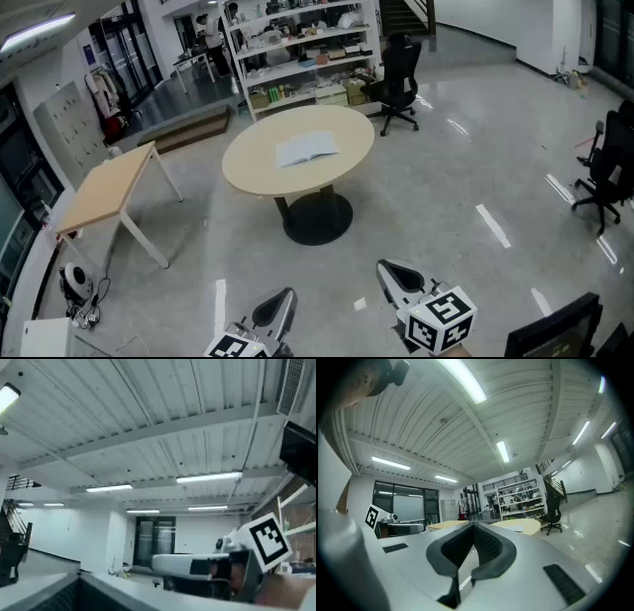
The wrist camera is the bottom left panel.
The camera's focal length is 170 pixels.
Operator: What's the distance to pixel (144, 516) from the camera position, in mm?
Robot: Its depth is about 6255 mm.
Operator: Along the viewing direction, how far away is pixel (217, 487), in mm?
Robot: It's 5216 mm away.
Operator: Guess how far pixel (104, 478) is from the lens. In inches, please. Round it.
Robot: It's about 179 in away.
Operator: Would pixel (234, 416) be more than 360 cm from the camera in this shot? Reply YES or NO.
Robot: NO.
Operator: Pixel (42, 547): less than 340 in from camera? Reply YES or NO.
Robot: YES.
